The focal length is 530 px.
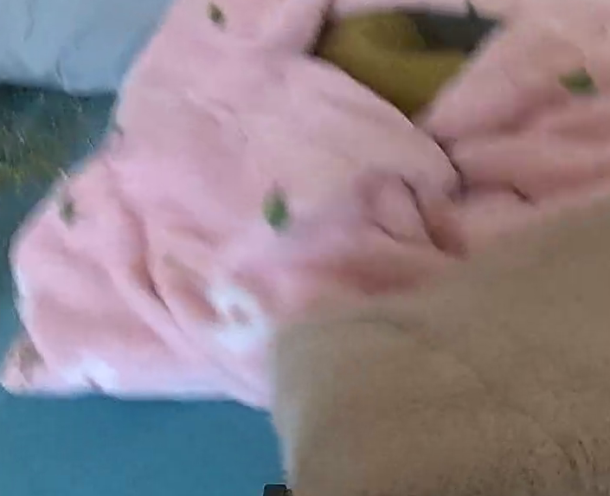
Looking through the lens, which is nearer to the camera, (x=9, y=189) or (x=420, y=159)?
(x=420, y=159)

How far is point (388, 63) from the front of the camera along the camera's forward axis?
28.9 centimetres

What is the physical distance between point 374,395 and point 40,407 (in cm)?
25.4

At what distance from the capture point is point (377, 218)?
0.24 metres

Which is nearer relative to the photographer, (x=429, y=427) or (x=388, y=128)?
(x=429, y=427)

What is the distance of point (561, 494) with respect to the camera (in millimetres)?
99

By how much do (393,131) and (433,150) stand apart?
0.02 metres

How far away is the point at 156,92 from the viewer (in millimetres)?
329

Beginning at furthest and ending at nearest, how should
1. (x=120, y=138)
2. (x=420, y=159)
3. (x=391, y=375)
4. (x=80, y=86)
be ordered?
(x=80, y=86), (x=120, y=138), (x=420, y=159), (x=391, y=375)

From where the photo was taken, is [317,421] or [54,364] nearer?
[317,421]

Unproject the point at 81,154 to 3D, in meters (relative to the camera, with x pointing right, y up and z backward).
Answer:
(-0.196, 0.091, -0.440)

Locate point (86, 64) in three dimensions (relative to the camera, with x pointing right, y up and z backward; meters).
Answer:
(-0.245, 0.223, -0.551)

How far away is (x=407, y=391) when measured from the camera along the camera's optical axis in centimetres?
11.4

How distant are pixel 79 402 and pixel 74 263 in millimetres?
82

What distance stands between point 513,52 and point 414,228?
111 mm

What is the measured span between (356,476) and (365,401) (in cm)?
2.1

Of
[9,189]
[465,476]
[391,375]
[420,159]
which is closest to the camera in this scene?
[465,476]

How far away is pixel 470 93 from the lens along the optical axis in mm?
245

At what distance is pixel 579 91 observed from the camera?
23.3 centimetres

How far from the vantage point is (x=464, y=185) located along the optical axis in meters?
0.24

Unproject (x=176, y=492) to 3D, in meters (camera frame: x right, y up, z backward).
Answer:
(-0.066, -0.121, -0.241)

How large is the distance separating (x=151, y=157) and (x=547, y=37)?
222 mm

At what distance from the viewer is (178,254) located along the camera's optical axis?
0.835ft
